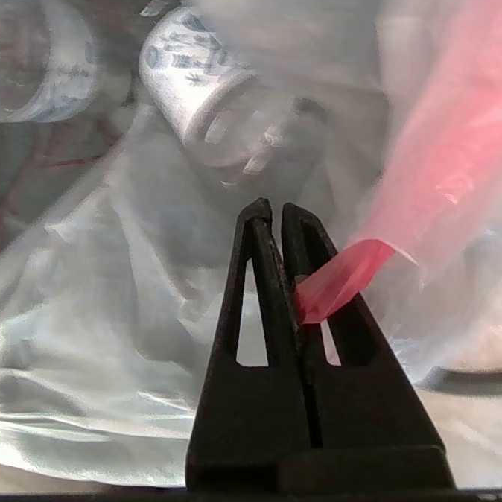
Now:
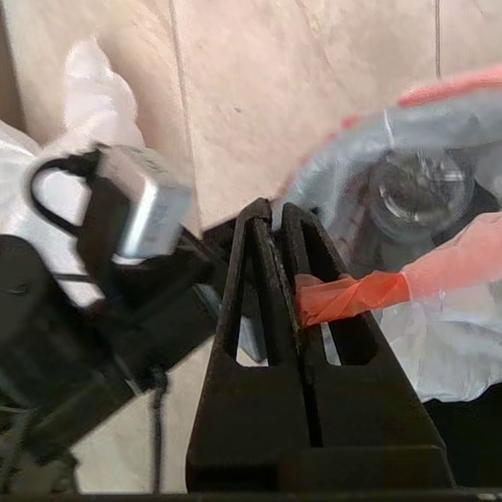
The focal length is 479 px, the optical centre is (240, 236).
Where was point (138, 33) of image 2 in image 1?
out of view
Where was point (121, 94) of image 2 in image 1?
out of view
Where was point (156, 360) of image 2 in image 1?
out of view
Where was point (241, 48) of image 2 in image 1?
out of view
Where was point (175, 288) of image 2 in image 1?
out of view
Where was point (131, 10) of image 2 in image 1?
out of view
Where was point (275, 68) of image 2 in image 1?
out of view
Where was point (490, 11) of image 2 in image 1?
out of view
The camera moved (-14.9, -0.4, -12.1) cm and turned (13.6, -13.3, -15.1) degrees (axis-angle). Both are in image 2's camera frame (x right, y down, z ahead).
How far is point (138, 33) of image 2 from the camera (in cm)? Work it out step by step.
Same point in image 1: out of view, so can't triangulate
Depth by eye ~ 60.6 cm
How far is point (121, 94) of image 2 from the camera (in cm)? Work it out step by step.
Same point in image 1: out of view, so can't triangulate
Depth by eye ~ 56.3 cm
